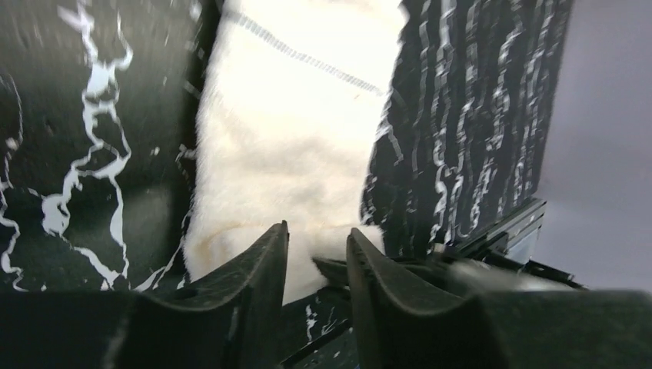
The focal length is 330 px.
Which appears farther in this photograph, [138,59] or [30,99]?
[138,59]

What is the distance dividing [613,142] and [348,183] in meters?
0.608

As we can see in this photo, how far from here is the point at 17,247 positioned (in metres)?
0.159

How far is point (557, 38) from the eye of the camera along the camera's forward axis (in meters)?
0.558

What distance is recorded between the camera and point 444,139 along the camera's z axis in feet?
1.291

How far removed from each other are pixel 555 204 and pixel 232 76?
756mm

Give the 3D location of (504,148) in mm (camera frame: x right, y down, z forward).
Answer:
(291, -61, 520)

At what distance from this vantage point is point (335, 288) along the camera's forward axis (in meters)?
0.246

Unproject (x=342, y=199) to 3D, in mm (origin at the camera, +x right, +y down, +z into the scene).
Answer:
(18, 10, 271)

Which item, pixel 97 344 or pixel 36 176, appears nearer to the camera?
pixel 97 344

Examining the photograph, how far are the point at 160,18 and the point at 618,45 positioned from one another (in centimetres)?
72.2

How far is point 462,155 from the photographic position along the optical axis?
0.433 meters

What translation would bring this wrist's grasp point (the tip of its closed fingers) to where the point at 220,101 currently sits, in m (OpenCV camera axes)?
(-0.053, -0.066, 0.033)

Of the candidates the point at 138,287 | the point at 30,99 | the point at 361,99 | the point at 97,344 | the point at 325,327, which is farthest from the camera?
the point at 325,327

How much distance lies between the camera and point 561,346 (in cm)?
3.1

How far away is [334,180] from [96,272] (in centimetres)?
16.5

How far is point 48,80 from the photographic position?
15.2 cm

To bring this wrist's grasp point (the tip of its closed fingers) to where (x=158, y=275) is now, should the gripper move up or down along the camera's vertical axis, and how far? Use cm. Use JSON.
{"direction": "down", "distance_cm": 3.6}

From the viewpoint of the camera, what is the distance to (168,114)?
0.189 m

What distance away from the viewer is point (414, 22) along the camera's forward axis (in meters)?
0.308

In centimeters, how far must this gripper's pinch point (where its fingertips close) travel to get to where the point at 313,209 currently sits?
10.4

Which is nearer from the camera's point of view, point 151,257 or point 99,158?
point 99,158

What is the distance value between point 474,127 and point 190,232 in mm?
381

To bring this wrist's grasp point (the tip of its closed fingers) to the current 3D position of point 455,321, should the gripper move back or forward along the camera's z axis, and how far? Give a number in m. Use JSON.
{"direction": "back", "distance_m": 0.104}

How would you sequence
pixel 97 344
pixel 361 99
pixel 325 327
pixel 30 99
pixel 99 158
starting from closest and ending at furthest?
1. pixel 97 344
2. pixel 30 99
3. pixel 99 158
4. pixel 361 99
5. pixel 325 327

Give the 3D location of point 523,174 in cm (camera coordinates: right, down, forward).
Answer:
(37.6, -2.4, 60.8)

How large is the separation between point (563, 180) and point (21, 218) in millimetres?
823
